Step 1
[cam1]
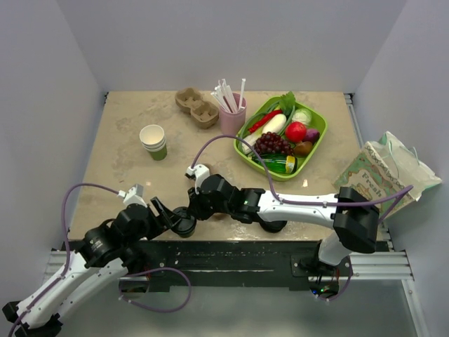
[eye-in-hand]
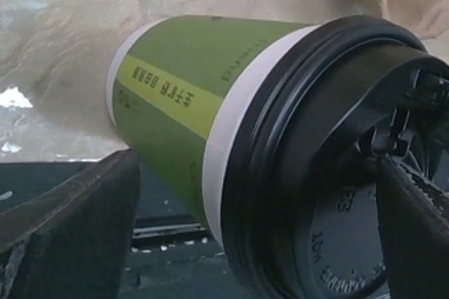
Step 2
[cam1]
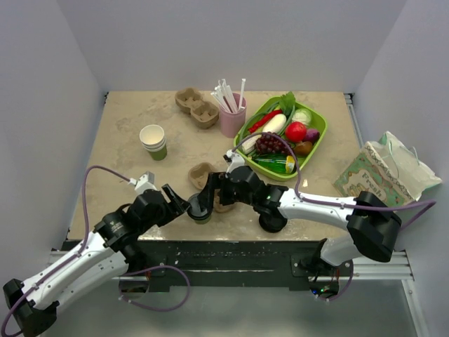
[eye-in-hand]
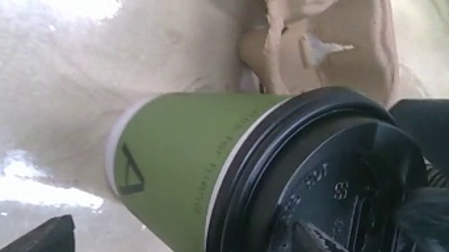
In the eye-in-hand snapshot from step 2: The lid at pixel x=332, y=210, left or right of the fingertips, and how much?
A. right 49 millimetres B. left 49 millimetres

A

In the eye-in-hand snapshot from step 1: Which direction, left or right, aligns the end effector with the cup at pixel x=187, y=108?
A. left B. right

A

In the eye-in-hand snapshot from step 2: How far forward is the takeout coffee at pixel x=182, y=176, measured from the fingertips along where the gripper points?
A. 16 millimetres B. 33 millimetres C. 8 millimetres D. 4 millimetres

B

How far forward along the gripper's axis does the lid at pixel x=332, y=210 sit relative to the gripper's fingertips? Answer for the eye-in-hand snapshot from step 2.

16 millimetres

